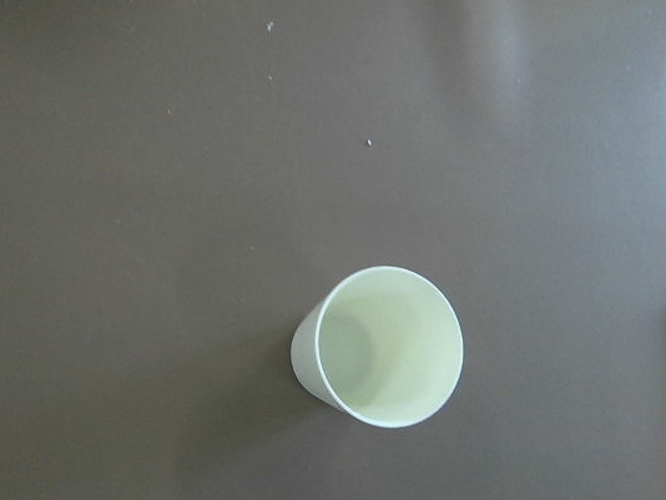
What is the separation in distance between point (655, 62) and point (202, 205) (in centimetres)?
40.7

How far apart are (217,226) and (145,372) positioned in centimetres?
9.2

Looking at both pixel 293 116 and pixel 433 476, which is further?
pixel 293 116

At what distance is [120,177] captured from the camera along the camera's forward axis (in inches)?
12.99

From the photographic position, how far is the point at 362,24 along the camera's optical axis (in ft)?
1.337

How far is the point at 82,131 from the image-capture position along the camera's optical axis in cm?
32.9

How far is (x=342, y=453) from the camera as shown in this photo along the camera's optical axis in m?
0.335

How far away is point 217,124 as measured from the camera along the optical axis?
356mm

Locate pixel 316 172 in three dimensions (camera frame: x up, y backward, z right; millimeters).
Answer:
(49, -370, -11)

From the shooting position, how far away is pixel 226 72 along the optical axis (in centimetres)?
36.6

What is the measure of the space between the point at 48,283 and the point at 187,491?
13.2 centimetres

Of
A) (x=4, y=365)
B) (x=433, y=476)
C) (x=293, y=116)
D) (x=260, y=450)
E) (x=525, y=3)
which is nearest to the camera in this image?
(x=4, y=365)

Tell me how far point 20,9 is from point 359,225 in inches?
9.15

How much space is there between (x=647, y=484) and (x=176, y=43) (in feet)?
1.416

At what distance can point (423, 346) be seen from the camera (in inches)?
12.26

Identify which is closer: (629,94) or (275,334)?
(275,334)

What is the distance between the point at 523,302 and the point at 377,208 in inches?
4.81

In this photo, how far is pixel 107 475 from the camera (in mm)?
293

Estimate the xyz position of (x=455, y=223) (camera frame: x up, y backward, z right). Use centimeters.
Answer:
(1.8, -39.6, 8.4)

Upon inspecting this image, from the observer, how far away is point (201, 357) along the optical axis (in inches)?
12.66

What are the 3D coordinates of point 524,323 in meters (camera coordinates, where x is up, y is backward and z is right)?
(-0.050, -0.396, 0.131)

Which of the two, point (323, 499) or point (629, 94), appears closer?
point (323, 499)

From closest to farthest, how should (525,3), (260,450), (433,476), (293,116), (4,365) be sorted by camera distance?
(4,365) → (260,450) → (433,476) → (293,116) → (525,3)
